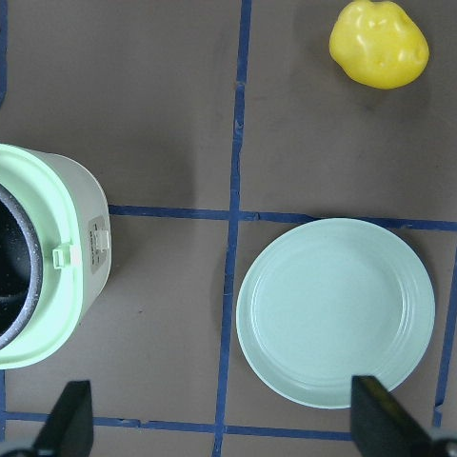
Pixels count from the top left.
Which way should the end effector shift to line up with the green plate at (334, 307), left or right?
Right for the green plate at (334, 307).
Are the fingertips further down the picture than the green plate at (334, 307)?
Yes.
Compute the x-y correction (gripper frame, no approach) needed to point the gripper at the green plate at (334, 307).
Move the gripper 14.5 cm to the right and 5.4 cm down.
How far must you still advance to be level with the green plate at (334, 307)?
Roughly 30.3 cm ahead of the tips.
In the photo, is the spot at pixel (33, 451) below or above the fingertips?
In the photo, the spot at pixel (33, 451) is below the fingertips.
